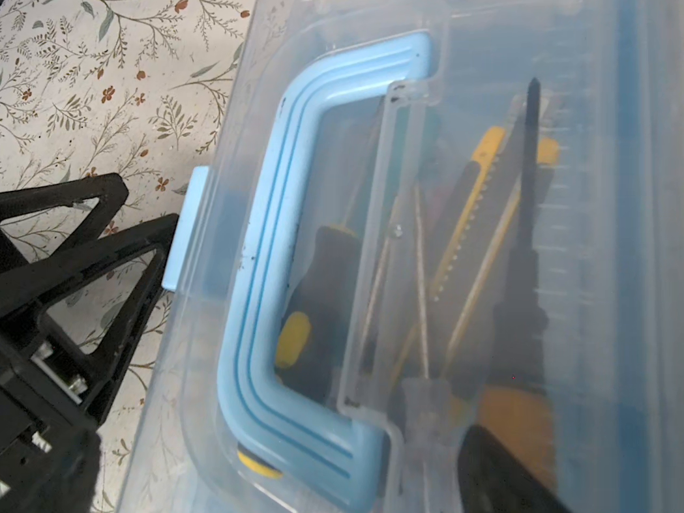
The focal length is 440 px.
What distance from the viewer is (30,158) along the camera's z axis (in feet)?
1.260

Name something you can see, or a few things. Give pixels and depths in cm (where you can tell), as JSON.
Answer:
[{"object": "yellow-black utility knife", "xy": [469, 207]}, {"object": "light-blue side latch", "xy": [180, 233], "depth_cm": 16.9}]

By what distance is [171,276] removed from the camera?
16.6cm

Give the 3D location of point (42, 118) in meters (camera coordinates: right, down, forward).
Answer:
(-0.304, -0.131, 0.395)

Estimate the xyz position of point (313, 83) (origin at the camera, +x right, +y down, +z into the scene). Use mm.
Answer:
(-11, -58, 150)

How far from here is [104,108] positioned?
370 millimetres

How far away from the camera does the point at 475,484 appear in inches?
3.81

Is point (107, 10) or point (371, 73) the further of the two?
point (107, 10)

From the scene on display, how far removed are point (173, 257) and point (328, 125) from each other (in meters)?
0.078

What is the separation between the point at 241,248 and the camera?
152 mm

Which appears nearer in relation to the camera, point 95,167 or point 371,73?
point 371,73

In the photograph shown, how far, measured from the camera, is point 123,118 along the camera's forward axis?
0.358m

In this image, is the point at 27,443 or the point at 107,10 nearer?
the point at 27,443

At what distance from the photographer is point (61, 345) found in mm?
151

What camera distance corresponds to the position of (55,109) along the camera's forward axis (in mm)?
393

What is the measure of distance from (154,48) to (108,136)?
0.089 metres

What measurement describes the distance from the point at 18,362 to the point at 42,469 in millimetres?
74

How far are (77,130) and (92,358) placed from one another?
0.295 m
